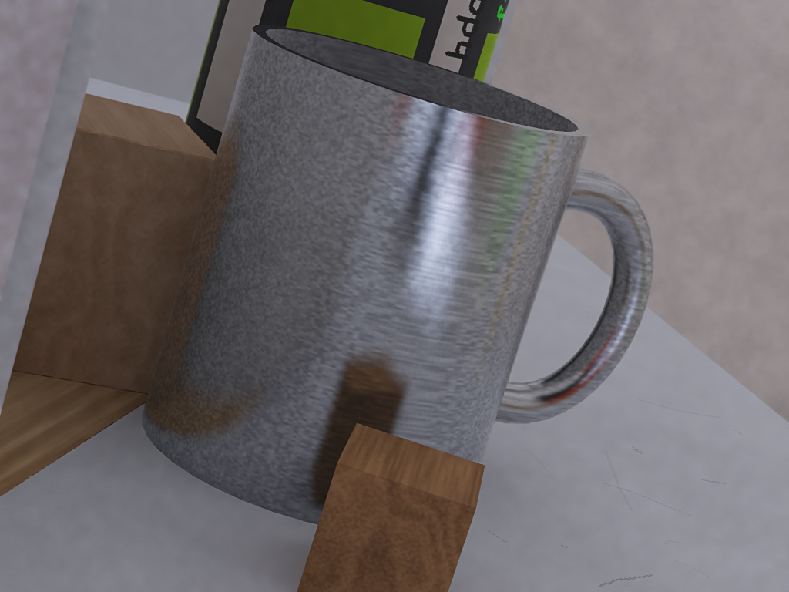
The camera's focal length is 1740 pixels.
farther from camera: the surface at column 303, row 179 or the surface at column 401, row 6? The surface at column 401, row 6.
What's the depth to the surface at column 319, row 196? 14.0 inches.
Which would the camera see as farther away: the surface at column 677, row 206 or the block @ column 115, row 247? The surface at column 677, row 206.
What's the camera depth reading for the mug @ column 375, row 269? 14.1 inches.
is the surface at column 203, row 360 more distant from the lens than the surface at column 732, row 170
True or false? False.
